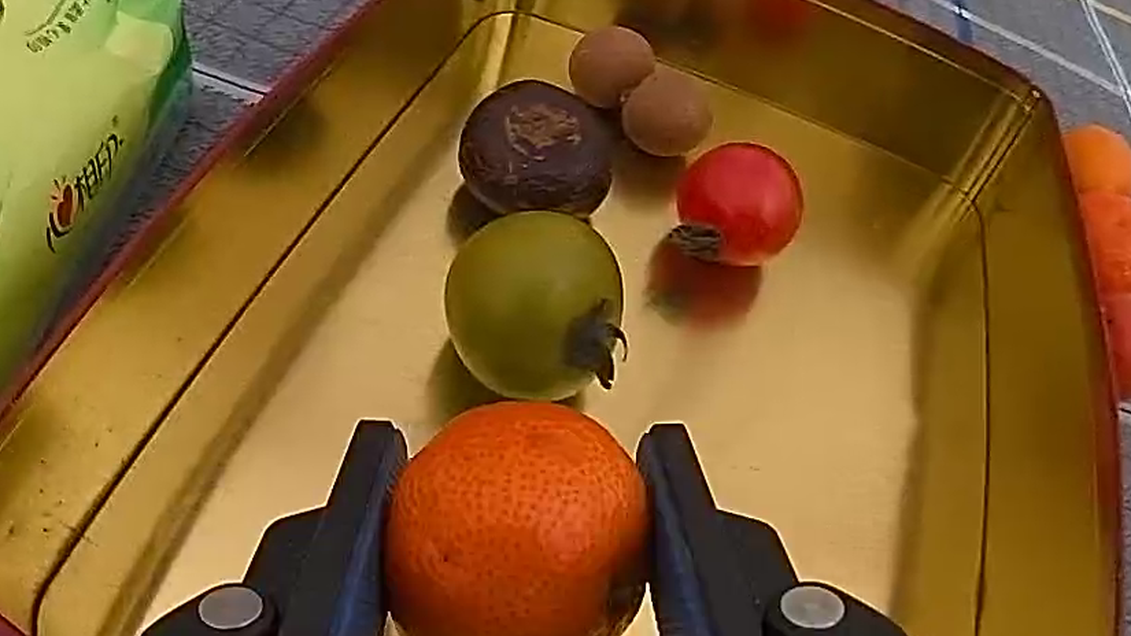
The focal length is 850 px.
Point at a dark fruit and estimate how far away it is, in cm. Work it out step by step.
Location: (538, 148)
Endpoints: (458, 145), (617, 150)
Span in pixels = sqrt((617 - 458)^2 + (150 - 145)^2) = 159 px
Real span: about 3.8 cm
Distance = focal length * real span / span in pixels = 850 * 3.8 / 159 = 20.3 cm
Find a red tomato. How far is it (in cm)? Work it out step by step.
Location: (739, 203)
Endpoints: (697, 156), (786, 244)
Span in pixels = sqrt((786 - 697)^2 + (244 - 156)^2) = 125 px
Real span: about 3.0 cm
Distance = focal length * real span / span in pixels = 850 * 3.0 / 125 = 20.4 cm
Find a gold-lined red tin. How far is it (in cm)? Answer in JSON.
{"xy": [1011, 399], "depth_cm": 18.0}
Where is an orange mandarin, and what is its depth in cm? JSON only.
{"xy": [517, 543], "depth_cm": 9.0}
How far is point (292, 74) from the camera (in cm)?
15.7
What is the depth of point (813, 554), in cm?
16.1
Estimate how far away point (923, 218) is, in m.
0.239
